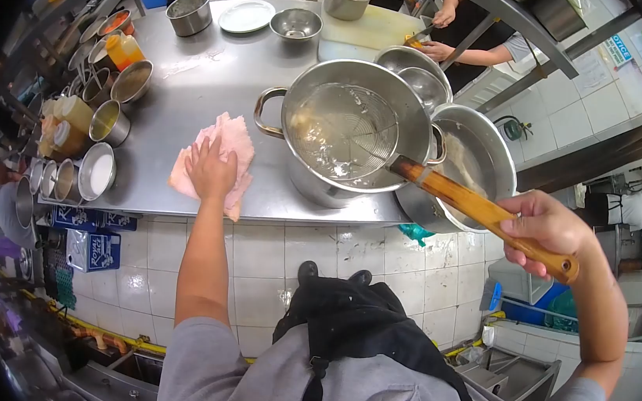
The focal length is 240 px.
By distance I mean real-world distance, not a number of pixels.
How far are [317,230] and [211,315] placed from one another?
1.104m

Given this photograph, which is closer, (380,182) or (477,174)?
(380,182)

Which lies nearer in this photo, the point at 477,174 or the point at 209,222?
the point at 209,222

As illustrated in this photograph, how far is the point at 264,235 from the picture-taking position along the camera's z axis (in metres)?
1.354

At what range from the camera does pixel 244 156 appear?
53.5cm

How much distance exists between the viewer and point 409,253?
1.471 m

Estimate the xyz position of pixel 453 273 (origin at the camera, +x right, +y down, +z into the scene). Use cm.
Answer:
(96.1, 53.2, 150.8)

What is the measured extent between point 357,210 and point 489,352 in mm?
1813

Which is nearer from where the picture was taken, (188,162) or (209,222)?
(209,222)

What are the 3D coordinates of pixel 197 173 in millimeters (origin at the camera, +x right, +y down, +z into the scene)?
(-266, -59, 467)

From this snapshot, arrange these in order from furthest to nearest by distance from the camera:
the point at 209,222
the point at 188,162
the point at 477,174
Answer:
the point at 477,174 → the point at 188,162 → the point at 209,222

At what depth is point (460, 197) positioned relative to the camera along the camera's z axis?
0.866 ft

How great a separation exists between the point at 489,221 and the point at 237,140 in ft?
1.764

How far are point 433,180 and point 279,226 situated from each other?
1.146m

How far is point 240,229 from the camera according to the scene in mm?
1345

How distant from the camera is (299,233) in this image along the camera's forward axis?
4.511 ft

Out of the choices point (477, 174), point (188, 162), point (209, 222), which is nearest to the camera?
point (209, 222)

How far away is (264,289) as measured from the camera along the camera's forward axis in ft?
4.189

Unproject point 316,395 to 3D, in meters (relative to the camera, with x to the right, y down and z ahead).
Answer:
(-0.008, 0.184, 0.172)

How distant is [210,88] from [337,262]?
3.710ft

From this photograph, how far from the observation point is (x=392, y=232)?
150.3cm

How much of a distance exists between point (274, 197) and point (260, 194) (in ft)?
0.109

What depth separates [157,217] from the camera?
1.227 meters
